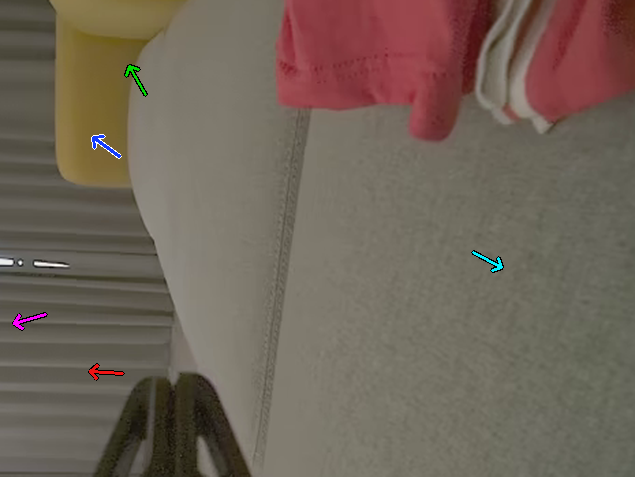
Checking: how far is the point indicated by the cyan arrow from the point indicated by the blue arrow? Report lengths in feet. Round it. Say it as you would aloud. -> nine feet
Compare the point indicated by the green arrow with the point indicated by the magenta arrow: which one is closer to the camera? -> the point indicated by the green arrow
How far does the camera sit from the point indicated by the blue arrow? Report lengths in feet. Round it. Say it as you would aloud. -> nine feet
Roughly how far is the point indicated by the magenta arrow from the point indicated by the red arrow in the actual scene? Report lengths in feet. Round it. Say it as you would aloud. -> two feet
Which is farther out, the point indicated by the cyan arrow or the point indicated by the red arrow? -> the point indicated by the red arrow
